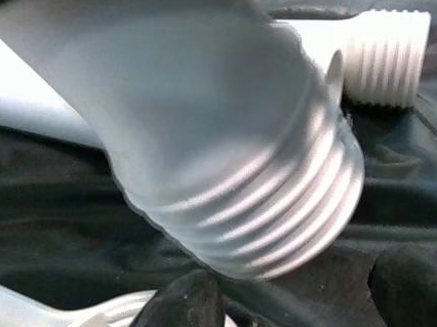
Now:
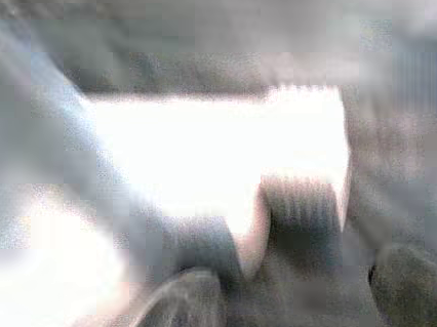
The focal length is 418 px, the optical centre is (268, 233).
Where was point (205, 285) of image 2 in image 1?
on the gripper
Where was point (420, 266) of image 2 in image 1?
on the gripper
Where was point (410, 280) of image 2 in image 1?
on the gripper
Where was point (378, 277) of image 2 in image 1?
on the gripper
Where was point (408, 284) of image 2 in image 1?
on the gripper
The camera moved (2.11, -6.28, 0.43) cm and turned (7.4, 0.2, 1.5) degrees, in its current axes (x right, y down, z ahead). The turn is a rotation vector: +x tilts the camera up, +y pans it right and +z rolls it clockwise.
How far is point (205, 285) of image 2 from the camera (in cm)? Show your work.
In image 1: it moves with the camera, so can't triangulate
Depth ≈ 9.1 cm
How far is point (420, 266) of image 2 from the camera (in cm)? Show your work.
In image 1: it moves with the camera, so can't triangulate
Depth ≈ 8.5 cm
